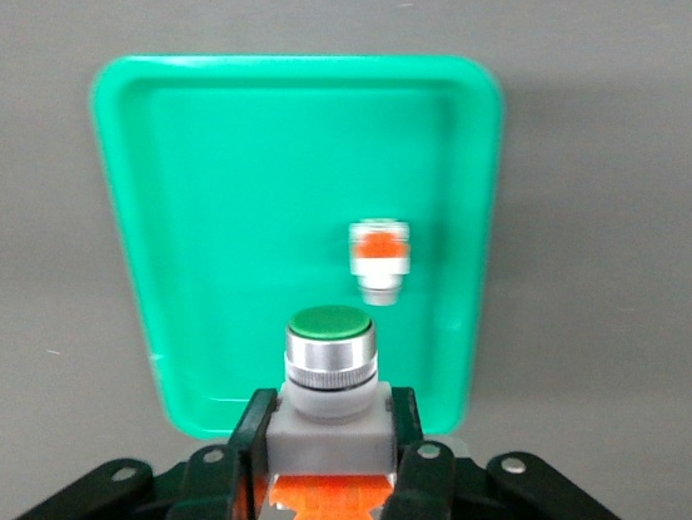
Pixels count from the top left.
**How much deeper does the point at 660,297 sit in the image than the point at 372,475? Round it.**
Roughly 25 cm.

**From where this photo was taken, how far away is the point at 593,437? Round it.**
Roughly 47 cm.

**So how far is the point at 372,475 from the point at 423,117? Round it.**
Roughly 25 cm.

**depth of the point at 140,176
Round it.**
Roughly 35 cm.

